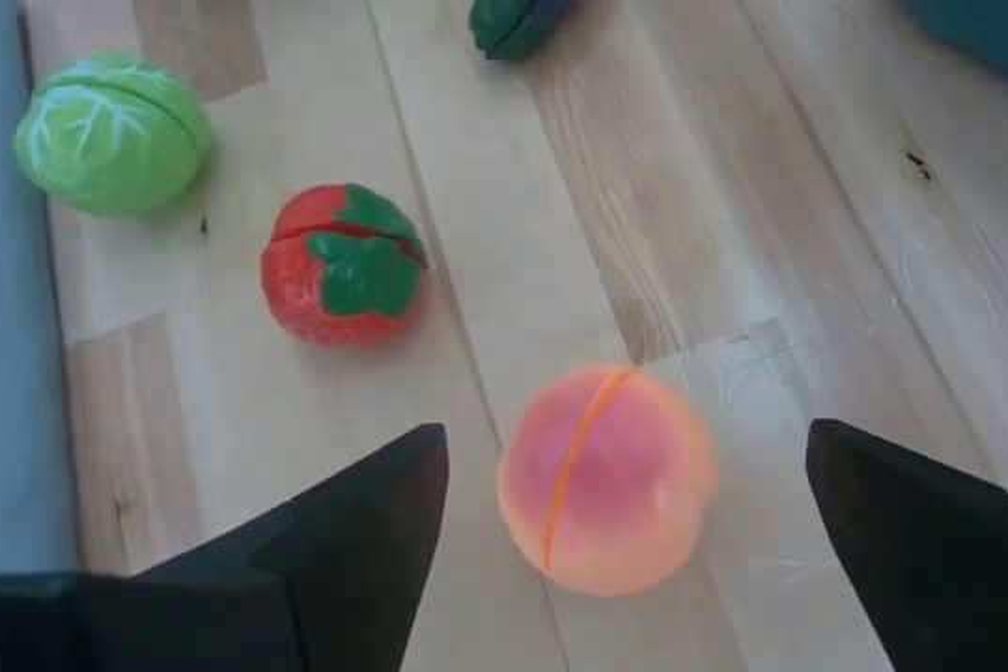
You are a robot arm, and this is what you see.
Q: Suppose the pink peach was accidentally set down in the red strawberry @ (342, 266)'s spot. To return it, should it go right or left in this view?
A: right
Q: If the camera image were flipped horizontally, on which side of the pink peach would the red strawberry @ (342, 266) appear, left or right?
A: right
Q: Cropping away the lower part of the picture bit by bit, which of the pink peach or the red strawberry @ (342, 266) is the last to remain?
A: the red strawberry
